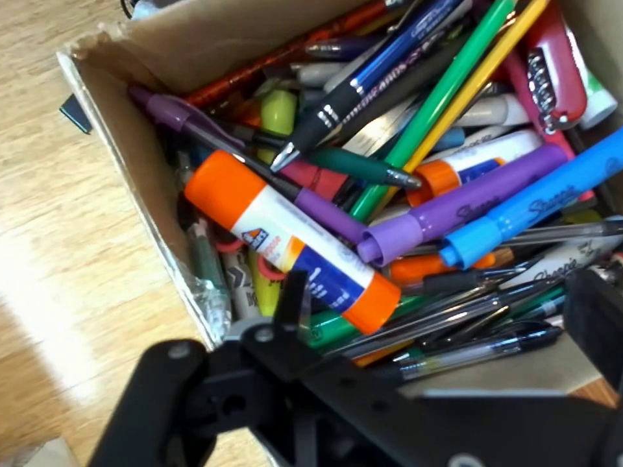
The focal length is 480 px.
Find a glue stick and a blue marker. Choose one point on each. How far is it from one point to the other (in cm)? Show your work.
Glue stick: pixel (294, 244), depth: about 20.3 cm
Blue marker: pixel (547, 194), depth: about 22.4 cm
Gap in the image plane: about 11.9 cm
Depth gap = 22.4 - 20.3 = 2.1 cm
Distance = sqrt(gap in the image plane^2 + depth gap^2) = sqrt(11.9^2 + 2.1^2) = 12.1 cm
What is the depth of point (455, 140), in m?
0.26
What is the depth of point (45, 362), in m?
1.19
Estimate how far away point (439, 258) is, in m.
0.23
